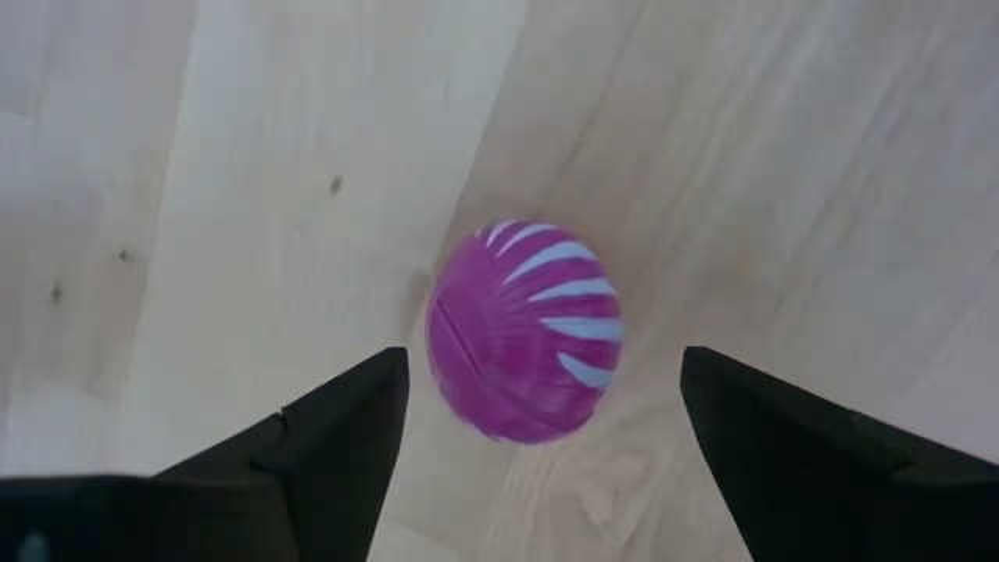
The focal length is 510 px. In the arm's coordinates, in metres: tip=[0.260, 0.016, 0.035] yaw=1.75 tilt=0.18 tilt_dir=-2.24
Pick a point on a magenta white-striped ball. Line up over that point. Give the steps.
Magenta white-striped ball: pixel (526, 331)
Where the gripper would land: (550, 370)
Gap right in the image ≈ -0.006 m
Gap up in the image ≈ 0.008 m
Image right, in the arm's axes = (cos(yaw), sin(yaw)) = (cos(1.75), sin(1.75)) = (-0.178, 0.984)
Image up, in the arm's axes = (-sin(yaw), cos(yaw)) = (-0.984, -0.178)
Move = gap right · image right + gap up · image up = -0.006 · (-0.178, 0.984) + 0.008 · (-0.984, -0.178) = (-0.007, -0.007) m
Target = tip + move = (0.260, 0.016) + (-0.007, -0.007) = (0.253, 0.009) m
Length of the move = √((-0.007)² + (-0.007)²) = 0.010 m
Lined up to begin with (within 0.02 m)? 0.010 < 0.02, so yes
